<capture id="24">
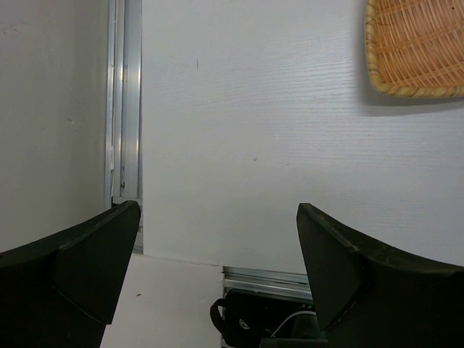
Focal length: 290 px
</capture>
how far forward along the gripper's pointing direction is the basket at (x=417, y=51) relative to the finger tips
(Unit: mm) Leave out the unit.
185
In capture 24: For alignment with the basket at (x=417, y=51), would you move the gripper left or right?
right
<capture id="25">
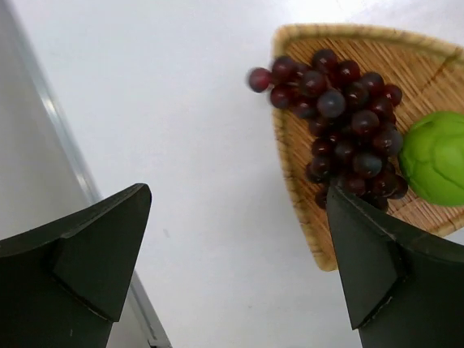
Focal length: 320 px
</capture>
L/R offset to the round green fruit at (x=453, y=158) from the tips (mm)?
146 right
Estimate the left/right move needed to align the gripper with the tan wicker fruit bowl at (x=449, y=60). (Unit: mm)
158 right
